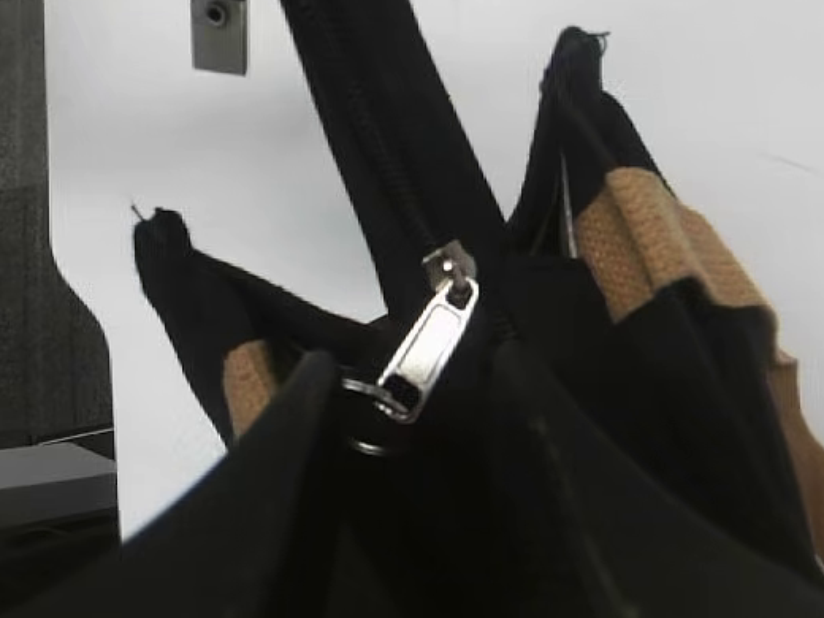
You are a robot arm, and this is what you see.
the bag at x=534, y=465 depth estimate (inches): 3.6
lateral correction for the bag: right
